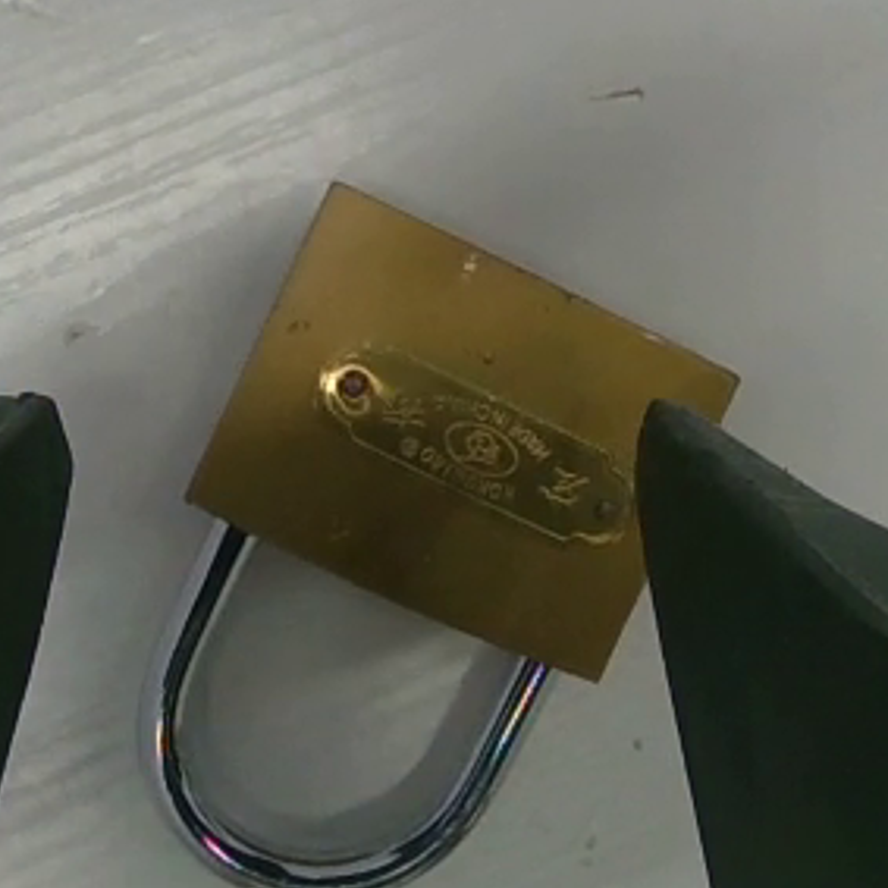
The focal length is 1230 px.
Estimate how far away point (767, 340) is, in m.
0.194
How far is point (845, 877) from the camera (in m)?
0.081
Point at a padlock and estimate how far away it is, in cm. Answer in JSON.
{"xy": [428, 422], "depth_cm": 17.2}
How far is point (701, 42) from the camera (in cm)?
19.1
